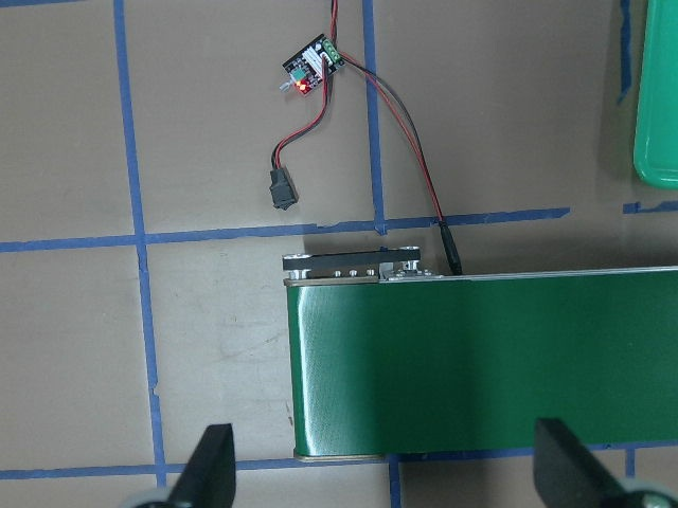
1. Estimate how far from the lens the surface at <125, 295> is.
About 49.3 centimeters.
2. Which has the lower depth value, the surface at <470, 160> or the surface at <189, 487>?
The surface at <189, 487>.
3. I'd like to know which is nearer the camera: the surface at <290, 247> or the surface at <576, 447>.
The surface at <576, 447>.
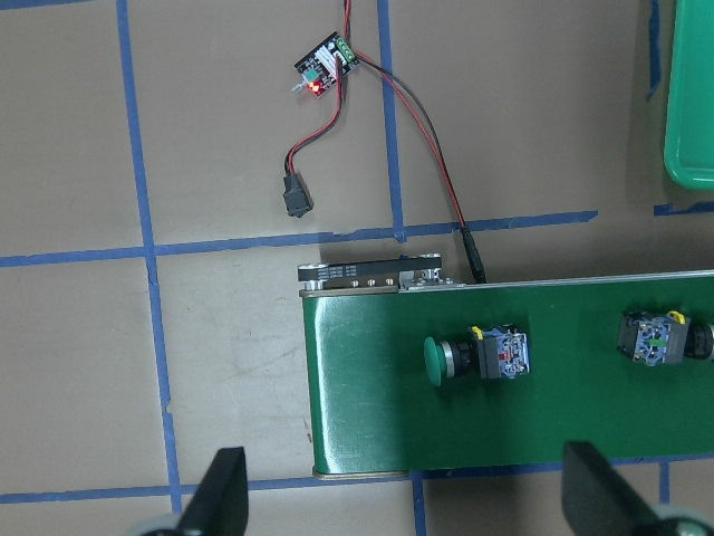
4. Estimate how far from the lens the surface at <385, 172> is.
About 48.1 centimeters.
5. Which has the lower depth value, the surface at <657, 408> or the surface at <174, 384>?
The surface at <657, 408>.
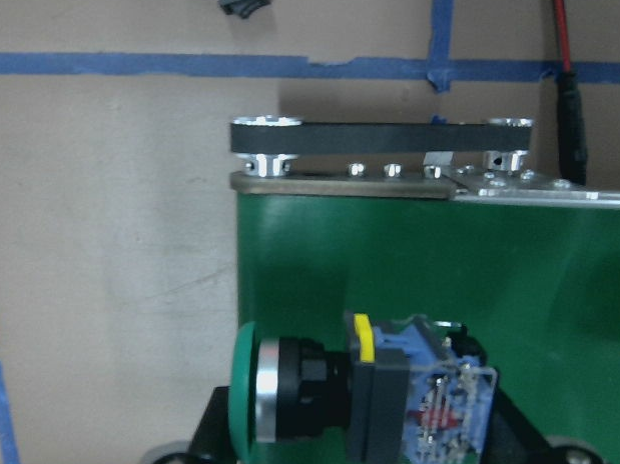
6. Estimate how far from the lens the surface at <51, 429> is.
About 28.0 centimeters.
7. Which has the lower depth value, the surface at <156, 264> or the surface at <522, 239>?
The surface at <522, 239>.
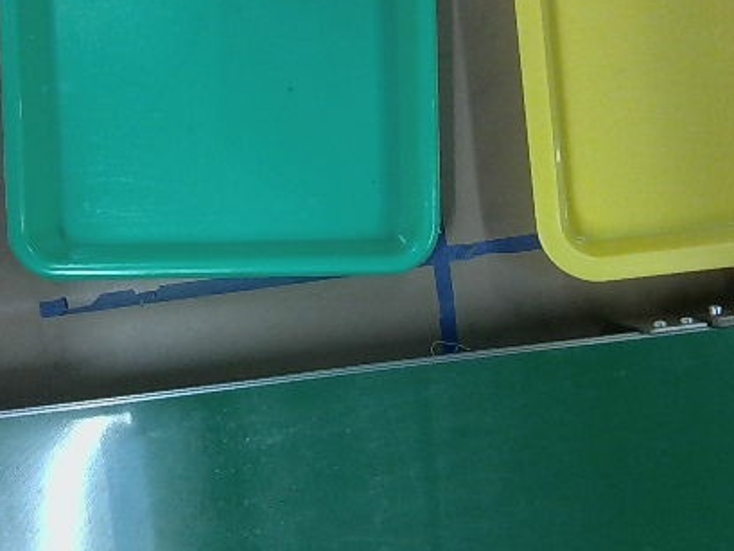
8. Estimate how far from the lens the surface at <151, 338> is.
About 51.8 centimeters.
